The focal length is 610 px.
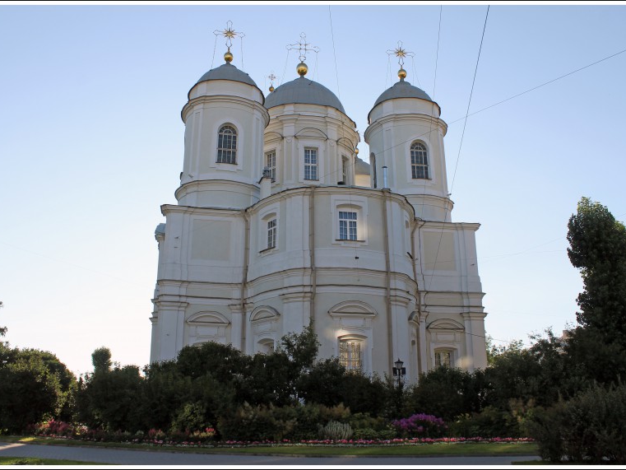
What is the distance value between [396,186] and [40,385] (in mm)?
22586

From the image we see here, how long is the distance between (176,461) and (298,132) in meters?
28.6

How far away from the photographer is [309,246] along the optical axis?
2874cm

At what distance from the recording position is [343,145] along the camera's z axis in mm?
41021

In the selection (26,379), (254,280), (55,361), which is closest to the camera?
(26,379)

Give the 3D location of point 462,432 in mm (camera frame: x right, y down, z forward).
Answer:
(4703, 6204, 19136)

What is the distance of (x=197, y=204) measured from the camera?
3371 centimetres

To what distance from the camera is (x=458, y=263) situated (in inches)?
1399

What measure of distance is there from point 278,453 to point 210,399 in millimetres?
4510

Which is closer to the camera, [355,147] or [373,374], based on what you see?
[373,374]

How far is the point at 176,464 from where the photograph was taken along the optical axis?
13027 mm

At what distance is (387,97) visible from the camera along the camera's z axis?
3933 centimetres

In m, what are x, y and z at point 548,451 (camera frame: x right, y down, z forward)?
(4.65, 4.28, 12.08)

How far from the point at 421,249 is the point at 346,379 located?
47.3 ft

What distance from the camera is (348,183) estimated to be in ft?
135

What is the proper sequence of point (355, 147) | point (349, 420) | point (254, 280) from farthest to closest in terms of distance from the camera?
point (355, 147) → point (254, 280) → point (349, 420)

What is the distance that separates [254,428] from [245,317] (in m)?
14.2

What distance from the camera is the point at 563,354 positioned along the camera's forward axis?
2172 centimetres

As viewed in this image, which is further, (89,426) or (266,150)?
(266,150)

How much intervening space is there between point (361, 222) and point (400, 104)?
12536 mm

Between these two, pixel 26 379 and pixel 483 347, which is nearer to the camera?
pixel 26 379

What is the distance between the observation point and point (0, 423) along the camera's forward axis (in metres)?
24.0

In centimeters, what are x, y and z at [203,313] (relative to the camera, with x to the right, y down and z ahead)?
(-572, 408, 3153)
